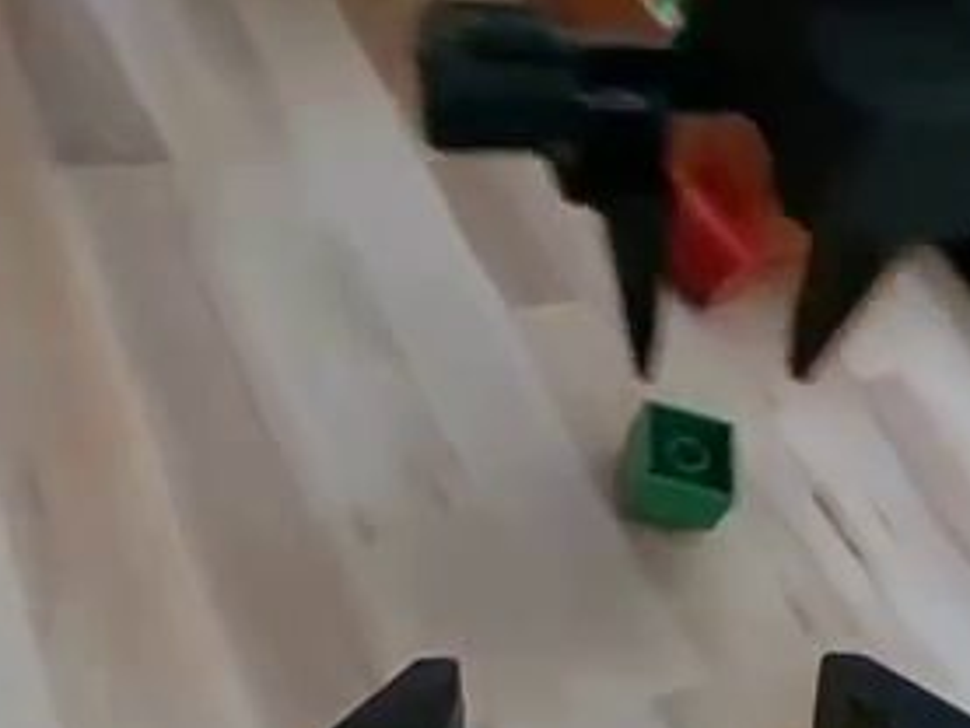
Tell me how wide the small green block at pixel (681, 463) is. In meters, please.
Best guess: 0.037 meters.
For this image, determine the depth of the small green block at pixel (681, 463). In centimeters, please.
The small green block at pixel (681, 463) sits about 36.7 centimeters away.
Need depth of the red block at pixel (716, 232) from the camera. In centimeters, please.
Depth: 42.1 centimeters.
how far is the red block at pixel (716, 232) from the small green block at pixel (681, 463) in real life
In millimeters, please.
approx 106 millimeters
